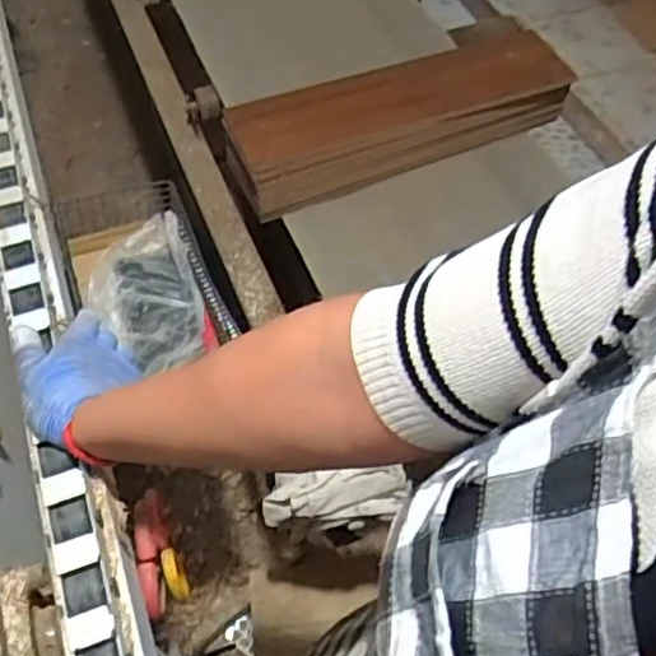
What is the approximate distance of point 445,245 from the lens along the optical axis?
1.096 meters

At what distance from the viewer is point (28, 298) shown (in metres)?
0.596

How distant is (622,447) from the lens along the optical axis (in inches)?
9.29

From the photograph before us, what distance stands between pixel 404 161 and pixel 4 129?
52.8cm

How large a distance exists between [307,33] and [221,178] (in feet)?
1.481

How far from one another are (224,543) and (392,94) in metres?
0.911

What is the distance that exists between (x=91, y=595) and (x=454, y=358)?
31.1 centimetres

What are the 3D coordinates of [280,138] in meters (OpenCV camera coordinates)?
(-0.062, -0.250, 0.930)

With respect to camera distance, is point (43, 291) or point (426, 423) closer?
point (426, 423)

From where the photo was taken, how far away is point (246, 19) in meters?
1.375

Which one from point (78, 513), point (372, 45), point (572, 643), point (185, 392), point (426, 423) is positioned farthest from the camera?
point (372, 45)

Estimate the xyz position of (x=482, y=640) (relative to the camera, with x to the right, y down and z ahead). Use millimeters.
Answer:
(53, 108, 254)

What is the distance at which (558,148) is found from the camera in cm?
222.3

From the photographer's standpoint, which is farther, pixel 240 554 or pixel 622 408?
pixel 240 554

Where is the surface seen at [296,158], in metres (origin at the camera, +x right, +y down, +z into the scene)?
(-0.041, -0.220, 0.917)

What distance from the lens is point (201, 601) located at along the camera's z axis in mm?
1351

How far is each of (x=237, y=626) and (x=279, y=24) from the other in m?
1.137

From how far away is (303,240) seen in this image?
0.956m

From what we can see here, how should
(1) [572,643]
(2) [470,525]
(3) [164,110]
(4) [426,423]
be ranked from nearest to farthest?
(1) [572,643]
(2) [470,525]
(4) [426,423]
(3) [164,110]

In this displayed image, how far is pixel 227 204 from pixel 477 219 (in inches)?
15.29

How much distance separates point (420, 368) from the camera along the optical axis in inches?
12.90

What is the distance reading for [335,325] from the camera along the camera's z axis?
15.00 inches

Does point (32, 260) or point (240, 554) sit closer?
point (32, 260)
